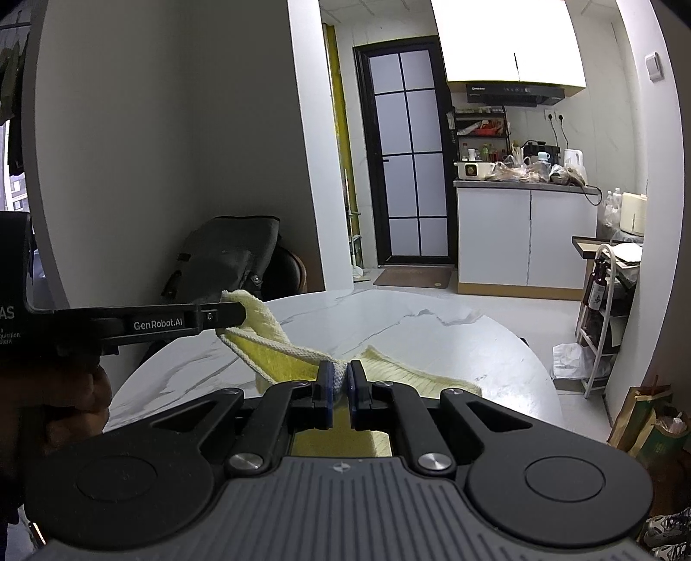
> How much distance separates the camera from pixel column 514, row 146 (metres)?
1.87
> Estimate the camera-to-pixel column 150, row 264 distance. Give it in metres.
0.91
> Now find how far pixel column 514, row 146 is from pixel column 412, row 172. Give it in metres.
0.86
